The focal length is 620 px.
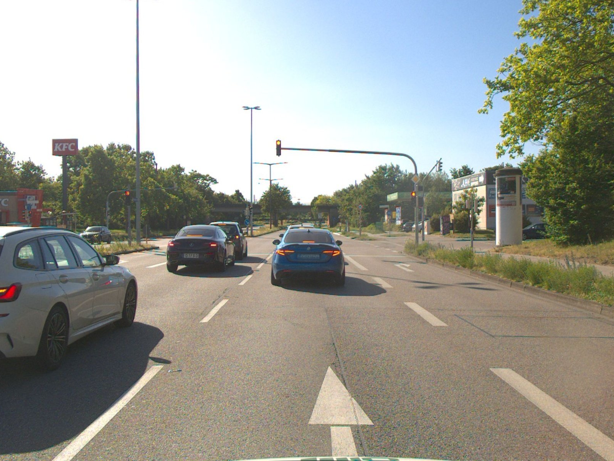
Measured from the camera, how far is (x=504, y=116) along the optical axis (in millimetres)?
24543

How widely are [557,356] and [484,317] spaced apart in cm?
319

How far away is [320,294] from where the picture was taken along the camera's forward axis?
13.9 metres

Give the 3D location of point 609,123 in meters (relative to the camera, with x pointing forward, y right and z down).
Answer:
(25.85, 12.72, -4.28)

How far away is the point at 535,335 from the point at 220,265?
12.4m

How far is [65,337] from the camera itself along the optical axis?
22.4 ft

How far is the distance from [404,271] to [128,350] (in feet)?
47.9

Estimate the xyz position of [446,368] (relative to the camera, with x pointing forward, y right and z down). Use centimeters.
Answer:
(683, 154, 146)

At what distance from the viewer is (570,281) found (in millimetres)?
14166

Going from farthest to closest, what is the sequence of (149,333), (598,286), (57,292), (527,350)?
(598,286) > (149,333) > (527,350) > (57,292)

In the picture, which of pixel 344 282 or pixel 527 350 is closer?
pixel 527 350

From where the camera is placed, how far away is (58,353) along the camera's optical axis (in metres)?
6.57

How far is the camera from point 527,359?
7.32 metres

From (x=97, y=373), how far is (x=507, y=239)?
29.5 m

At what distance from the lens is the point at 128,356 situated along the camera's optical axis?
7224mm

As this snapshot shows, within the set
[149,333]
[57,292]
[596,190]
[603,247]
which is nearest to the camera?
[57,292]

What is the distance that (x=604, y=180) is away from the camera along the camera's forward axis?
2140cm

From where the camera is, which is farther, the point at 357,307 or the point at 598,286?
the point at 598,286

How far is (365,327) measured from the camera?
31.2 ft

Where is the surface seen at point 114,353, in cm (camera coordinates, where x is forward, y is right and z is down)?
(748, -231, 140)

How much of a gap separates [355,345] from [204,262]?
11824 millimetres

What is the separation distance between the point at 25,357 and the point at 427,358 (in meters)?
4.32

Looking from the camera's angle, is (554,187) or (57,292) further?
(554,187)
